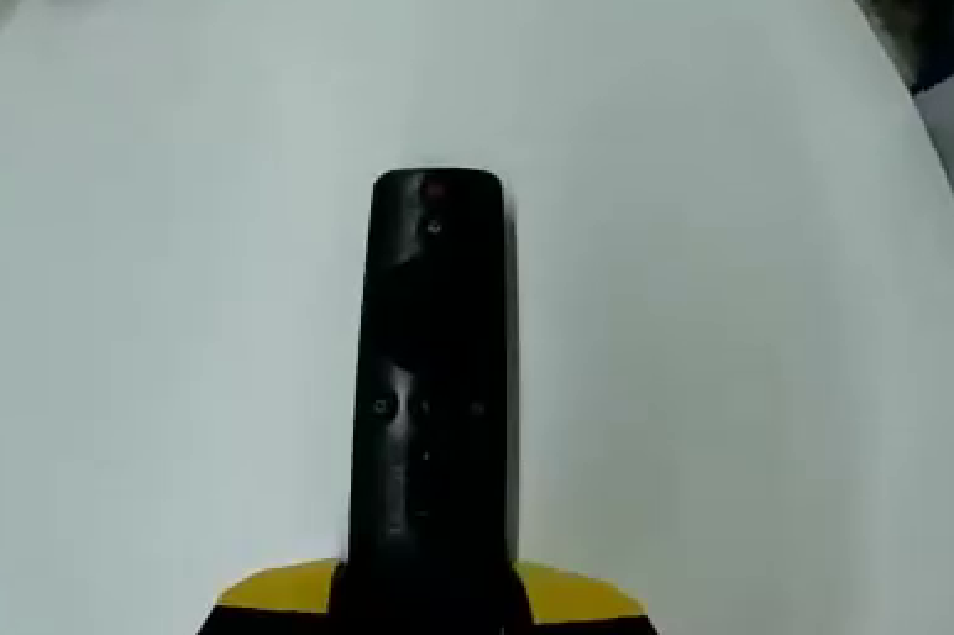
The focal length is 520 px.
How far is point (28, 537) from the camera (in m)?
0.130
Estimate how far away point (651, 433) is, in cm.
13.7
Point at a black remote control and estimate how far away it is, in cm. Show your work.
Location: (428, 470)
Edge pixels: (355, 447), (505, 456)
Span in pixels = sqrt((505 - 355)**2 + (456 - 447)**2) = 150 px
Physical span ~ 3.5 cm
Depth = focal length * physical span / span in pixels = 520 * 3.5 / 150 = 12.1 cm
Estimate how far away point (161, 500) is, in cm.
13.5
